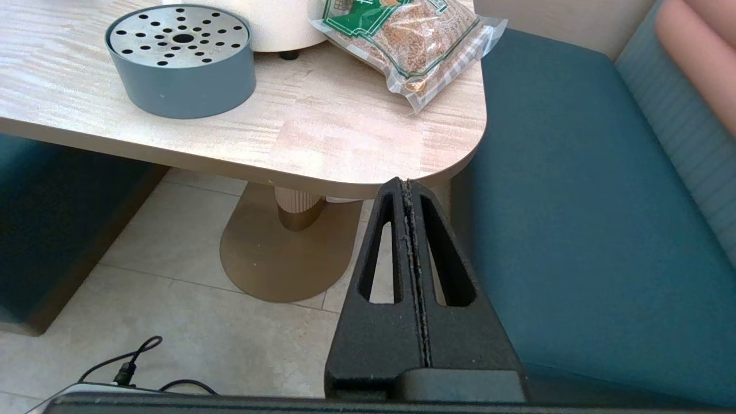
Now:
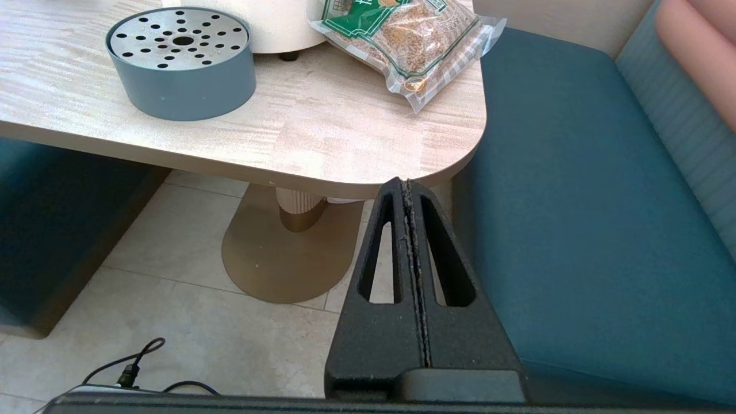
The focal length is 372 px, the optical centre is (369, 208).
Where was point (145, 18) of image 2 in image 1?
[145, 15]
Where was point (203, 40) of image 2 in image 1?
[204, 38]
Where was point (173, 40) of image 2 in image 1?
[173, 37]
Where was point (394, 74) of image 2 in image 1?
[395, 74]
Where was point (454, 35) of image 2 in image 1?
[455, 35]
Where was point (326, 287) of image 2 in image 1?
[324, 286]
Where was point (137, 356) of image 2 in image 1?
[133, 354]
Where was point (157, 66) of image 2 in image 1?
[157, 64]
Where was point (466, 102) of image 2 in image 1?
[466, 102]
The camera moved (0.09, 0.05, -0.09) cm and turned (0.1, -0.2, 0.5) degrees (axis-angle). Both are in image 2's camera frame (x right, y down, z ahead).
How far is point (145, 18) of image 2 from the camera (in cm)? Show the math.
Same point in image 1: (145, 15)
Lens distortion: small
Without the rotation = (145, 15) rotated by (-0.1, 0.2, -0.5) degrees = (145, 18)
Disparity in x = 145 − 145 = 0 px, too small to triangulate
Depth by eye ≈ 34.8 cm
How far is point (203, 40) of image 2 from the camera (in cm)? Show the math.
Same point in image 1: (204, 38)
Lens distortion: small
Without the rotation = (204, 38) rotated by (-0.1, 0.2, -0.5) degrees = (204, 40)
Disparity in x = 204 − 203 = 1 px, too small to triangulate
Depth by eye ≈ 34.1 cm
